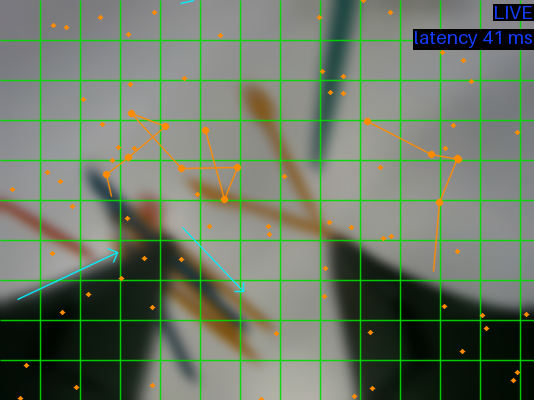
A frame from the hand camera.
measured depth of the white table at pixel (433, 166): 14.1 inches
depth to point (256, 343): 12.7 inches
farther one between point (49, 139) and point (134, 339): point (49, 139)
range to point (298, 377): 12.5 inches
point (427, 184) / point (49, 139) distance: 16.4 inches
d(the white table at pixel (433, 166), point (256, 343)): 10.5 inches
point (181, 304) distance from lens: 12.9 inches
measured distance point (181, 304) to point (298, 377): 5.4 inches
